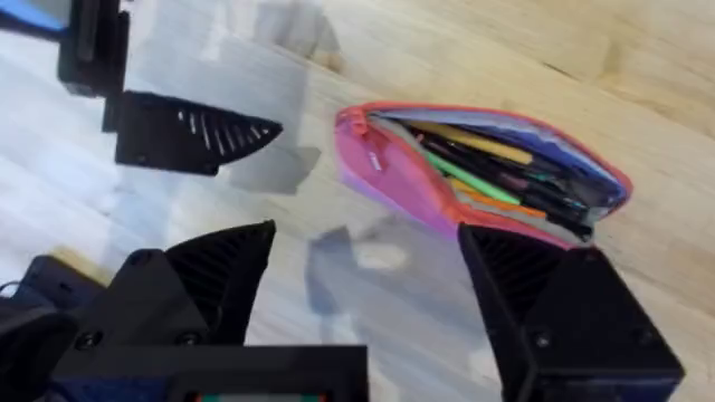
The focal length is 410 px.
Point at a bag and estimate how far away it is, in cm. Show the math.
Position in the image: (477, 166)
Opposite edges: (340, 157), (632, 191)
Size in pixels = sqrt((632 - 340)^2 + (191 - 157)^2) = 294 px
True size: about 21.5 cm
Distance = focal length * true size / size in pixels = 410 * 21.5 / 294 = 30.0 cm
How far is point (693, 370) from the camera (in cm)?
33.8
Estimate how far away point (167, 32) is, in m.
0.408
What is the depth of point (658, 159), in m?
0.353
